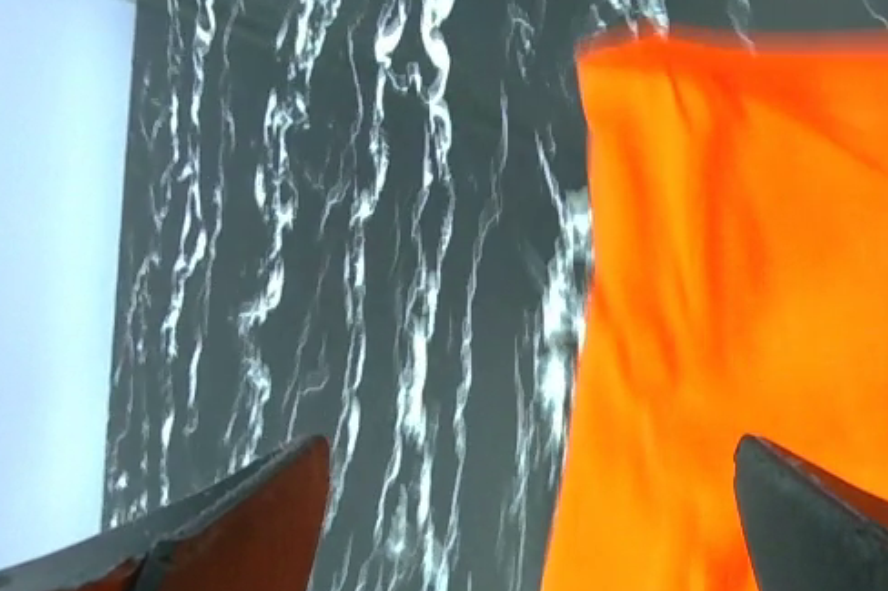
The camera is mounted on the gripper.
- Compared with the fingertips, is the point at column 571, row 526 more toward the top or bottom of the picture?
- The point at column 571, row 526 is nearer the bottom of the picture than the fingertips.
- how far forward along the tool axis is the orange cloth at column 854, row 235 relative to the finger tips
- Looks like 13.0 cm.
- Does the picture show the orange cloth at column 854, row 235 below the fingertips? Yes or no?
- No.
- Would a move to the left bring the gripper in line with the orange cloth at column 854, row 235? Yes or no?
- no
